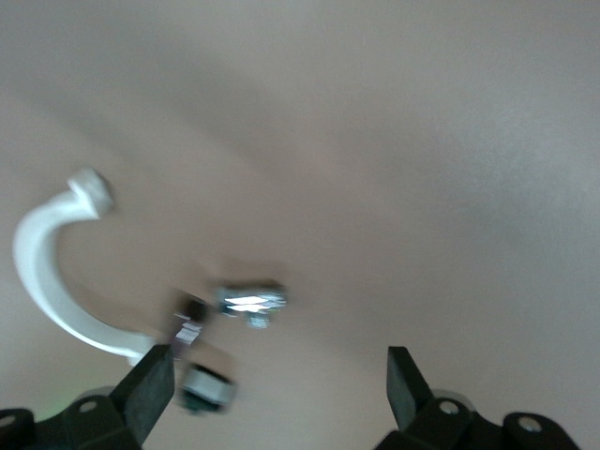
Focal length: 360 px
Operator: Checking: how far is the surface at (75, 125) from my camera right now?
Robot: 278 mm
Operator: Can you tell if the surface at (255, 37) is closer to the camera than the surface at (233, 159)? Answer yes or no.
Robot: yes
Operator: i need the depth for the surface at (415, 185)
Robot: 272 mm
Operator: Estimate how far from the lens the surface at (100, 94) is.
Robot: 265 mm
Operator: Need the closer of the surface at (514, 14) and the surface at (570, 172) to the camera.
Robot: the surface at (514, 14)
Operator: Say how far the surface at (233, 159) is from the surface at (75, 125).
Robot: 126 mm
